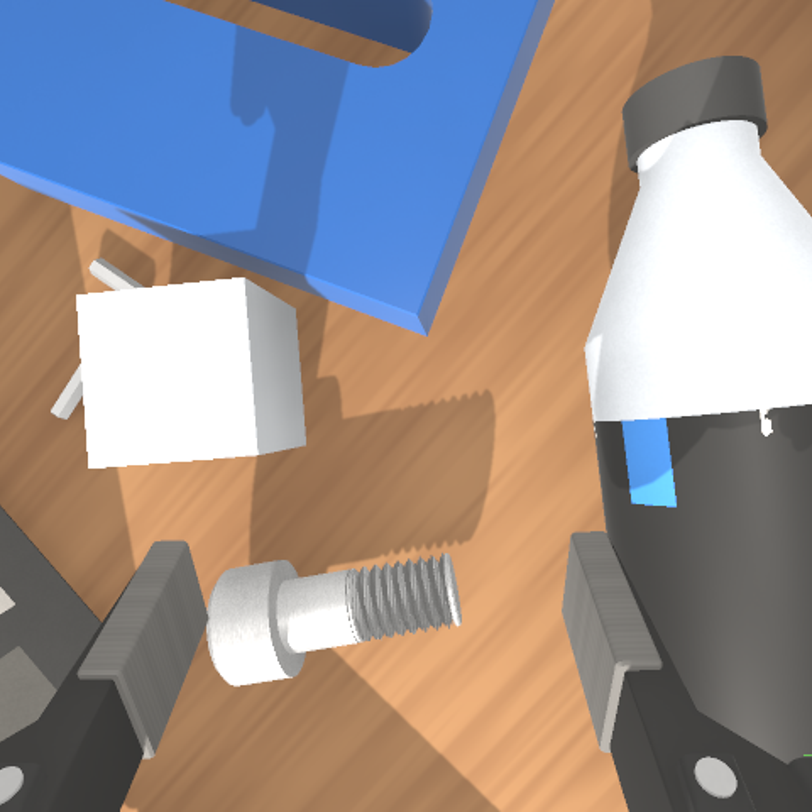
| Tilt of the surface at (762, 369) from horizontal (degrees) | 9 |
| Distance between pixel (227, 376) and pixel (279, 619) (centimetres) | 6.5 |
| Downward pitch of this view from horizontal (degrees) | 84 |
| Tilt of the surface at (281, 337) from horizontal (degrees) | 90 |
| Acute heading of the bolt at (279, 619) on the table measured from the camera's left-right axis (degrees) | 11 |
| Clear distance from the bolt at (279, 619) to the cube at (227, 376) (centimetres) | 3.1 |
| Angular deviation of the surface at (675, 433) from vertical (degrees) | 50 |
